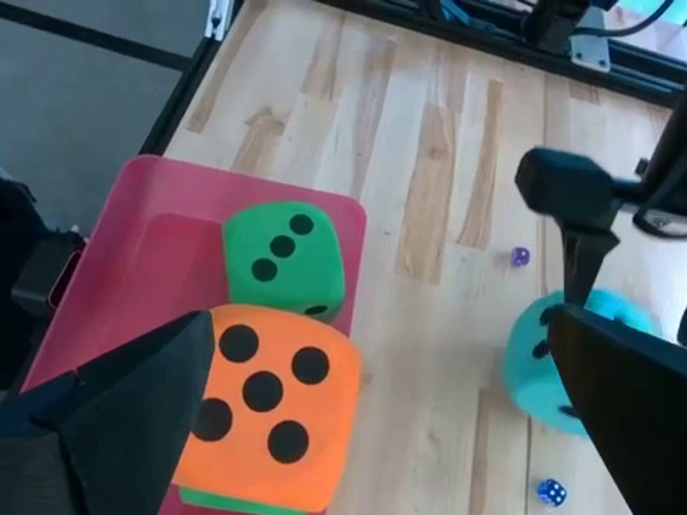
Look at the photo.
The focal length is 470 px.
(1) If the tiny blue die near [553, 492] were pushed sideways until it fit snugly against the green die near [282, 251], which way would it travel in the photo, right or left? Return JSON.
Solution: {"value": "left"}
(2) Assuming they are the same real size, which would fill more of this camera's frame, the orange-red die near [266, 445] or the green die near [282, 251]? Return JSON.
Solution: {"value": "the orange-red die"}
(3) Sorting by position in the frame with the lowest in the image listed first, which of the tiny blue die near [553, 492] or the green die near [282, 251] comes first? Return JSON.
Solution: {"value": "the tiny blue die"}
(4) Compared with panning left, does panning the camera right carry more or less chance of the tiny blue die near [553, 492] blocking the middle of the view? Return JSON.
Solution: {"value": "more"}
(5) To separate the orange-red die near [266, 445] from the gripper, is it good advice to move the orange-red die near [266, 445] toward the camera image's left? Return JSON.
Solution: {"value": "yes"}
